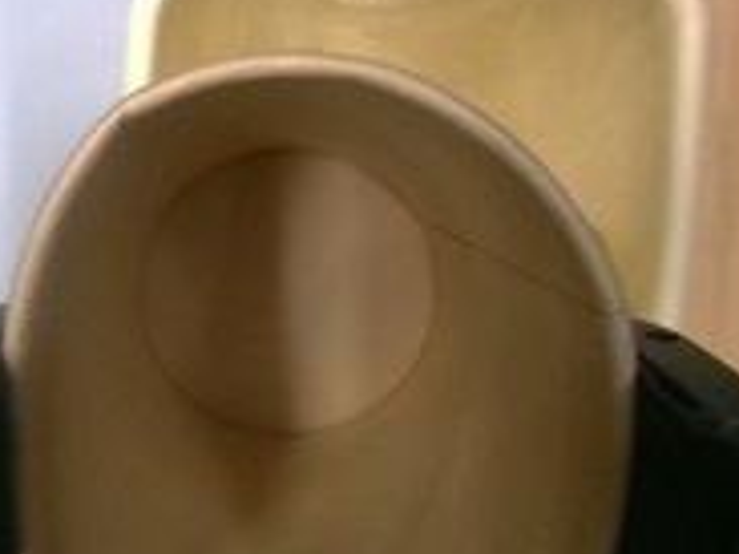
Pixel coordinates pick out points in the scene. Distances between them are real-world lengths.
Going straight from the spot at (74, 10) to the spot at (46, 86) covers 3 cm.
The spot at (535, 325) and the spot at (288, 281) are 7 cm apart.
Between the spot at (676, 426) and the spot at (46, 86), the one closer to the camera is the spot at (676, 426).
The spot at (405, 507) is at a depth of 13 cm.
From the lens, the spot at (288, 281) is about 16 cm away.
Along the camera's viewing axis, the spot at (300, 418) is 17 cm out.
